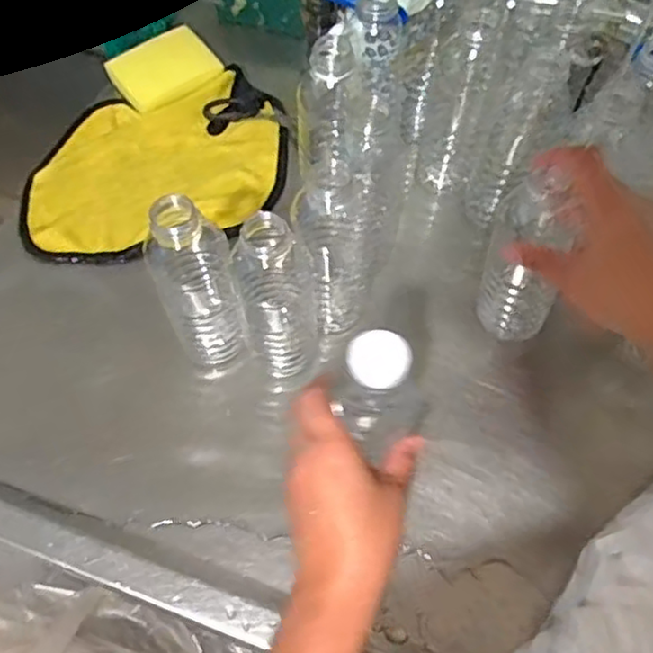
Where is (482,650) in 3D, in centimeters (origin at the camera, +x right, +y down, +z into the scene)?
(10.3, 21.4, 45.0)

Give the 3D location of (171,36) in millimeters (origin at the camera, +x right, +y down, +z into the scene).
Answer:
(-159, -297, 699)

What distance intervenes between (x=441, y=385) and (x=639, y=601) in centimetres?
20.6

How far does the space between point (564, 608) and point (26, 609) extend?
50.4 cm

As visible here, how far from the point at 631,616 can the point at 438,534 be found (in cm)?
13.6

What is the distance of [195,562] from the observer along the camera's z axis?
47.9 centimetres

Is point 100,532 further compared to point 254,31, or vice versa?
point 254,31

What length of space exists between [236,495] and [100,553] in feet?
0.336

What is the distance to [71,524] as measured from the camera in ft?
1.603

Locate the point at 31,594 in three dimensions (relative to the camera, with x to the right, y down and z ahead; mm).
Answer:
(-292, 265, 676)

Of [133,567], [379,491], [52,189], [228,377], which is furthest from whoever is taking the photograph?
[52,189]

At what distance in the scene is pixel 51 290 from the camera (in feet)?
1.945

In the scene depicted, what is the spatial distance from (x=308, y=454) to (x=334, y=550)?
56mm

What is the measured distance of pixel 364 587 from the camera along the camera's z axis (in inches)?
14.81

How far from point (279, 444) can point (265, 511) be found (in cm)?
5.3

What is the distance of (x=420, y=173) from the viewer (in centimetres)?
65.1

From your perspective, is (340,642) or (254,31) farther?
(254,31)

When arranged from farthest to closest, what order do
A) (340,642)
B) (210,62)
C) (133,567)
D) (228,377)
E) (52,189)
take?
1. (210,62)
2. (52,189)
3. (228,377)
4. (133,567)
5. (340,642)

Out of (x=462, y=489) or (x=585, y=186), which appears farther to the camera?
(x=462, y=489)

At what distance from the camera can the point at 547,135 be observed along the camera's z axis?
1.712 ft

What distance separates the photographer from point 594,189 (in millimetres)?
417

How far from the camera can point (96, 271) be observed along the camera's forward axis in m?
0.607

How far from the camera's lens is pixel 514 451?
0.531 m
